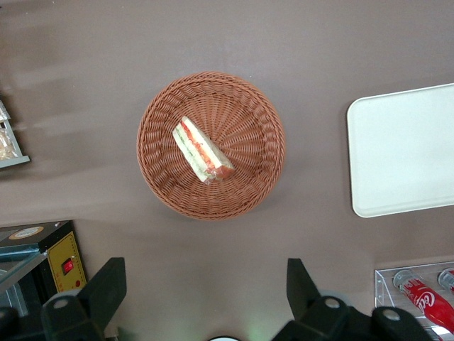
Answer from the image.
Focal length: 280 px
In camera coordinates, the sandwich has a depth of 49.6 cm.
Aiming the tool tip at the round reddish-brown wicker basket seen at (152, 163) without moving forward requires 14.2 cm to the left and 0.6 cm up.
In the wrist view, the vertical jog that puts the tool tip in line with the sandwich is 3.8 cm up.
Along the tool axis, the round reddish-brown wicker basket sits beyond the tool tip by 41.1 cm.
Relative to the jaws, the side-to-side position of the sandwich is 3.3 cm to the left.
